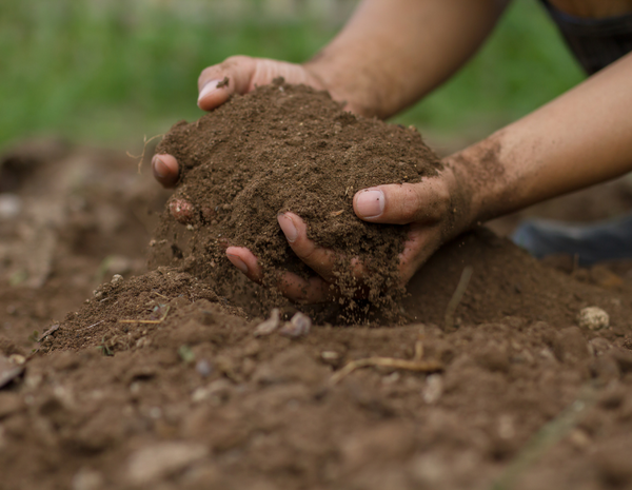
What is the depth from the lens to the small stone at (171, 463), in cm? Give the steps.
Edges: (125, 477), (206, 447)
Physical size parallel to the image plane ≈ 3.5 cm
Size in the image = √((206 - 125)² + (477 - 447)²) = 86 px
Focal length ≈ 1230 px
Depth = focal length × physical size / size in the image = 1230 × 3.5 / 86 = 50.1 cm
